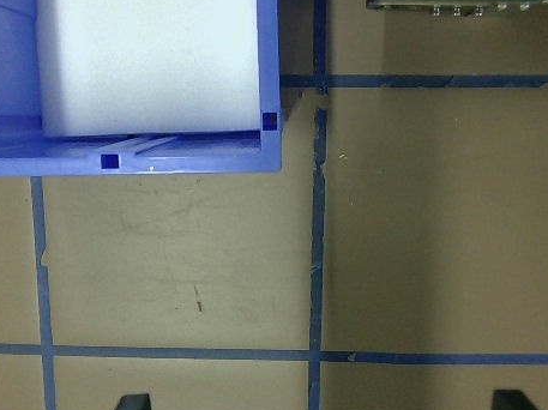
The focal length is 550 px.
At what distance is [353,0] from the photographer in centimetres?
43.9

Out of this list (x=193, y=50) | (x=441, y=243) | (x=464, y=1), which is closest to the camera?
(x=464, y=1)

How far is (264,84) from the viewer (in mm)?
321

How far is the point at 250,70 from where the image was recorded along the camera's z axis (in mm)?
423

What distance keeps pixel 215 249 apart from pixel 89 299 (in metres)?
0.12

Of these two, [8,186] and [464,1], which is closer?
[464,1]

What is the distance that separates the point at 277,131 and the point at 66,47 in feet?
0.68

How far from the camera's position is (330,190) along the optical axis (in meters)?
0.47

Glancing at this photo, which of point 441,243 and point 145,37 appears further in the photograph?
point 441,243

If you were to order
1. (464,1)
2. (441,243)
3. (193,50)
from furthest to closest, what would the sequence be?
(441,243), (193,50), (464,1)

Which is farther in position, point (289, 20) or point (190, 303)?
point (190, 303)

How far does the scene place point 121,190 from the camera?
0.48 metres

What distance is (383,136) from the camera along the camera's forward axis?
1.500ft

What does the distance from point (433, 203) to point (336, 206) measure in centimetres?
8.1

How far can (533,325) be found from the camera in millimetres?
480

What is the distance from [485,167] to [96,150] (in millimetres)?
306

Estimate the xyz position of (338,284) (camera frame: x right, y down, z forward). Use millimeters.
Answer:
(56, 69, 482)

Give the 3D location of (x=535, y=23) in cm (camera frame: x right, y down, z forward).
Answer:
(20.6, -14.3, 43.5)

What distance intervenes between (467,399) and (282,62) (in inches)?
13.26

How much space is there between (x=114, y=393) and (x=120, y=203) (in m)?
0.18

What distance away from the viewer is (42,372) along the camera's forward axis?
1.677 feet

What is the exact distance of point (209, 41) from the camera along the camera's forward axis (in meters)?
0.42

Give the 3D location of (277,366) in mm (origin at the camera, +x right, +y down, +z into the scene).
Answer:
(3, 145, 498)
